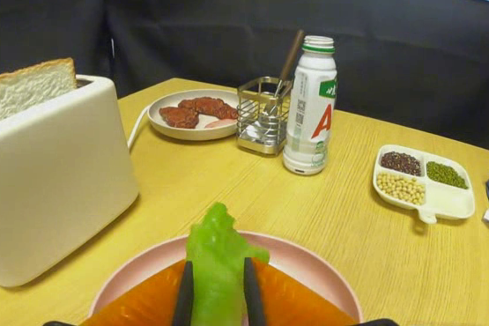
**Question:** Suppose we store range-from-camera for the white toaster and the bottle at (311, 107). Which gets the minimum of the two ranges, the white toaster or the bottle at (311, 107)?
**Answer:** the white toaster

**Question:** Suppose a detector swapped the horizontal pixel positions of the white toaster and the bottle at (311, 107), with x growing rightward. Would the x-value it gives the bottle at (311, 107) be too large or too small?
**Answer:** too small

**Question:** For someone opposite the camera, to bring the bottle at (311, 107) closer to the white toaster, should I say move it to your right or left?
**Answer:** right

